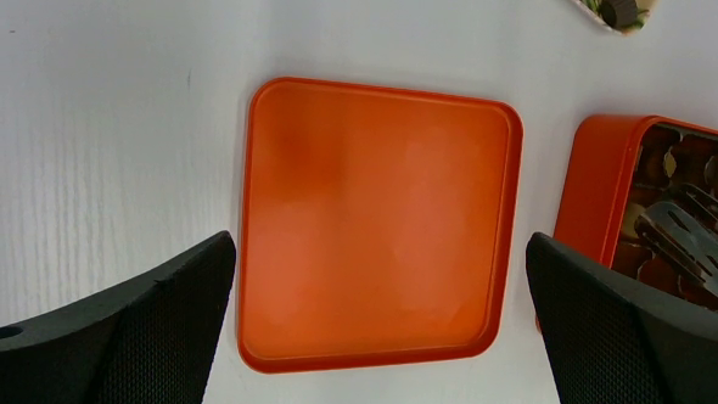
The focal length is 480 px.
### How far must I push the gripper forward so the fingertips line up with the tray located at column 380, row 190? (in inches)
4.7 inches or so.

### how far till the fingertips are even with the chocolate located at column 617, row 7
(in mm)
232 millimeters or so.

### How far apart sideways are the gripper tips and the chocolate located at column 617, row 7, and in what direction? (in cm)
Best guess: 16.7 centimeters right.

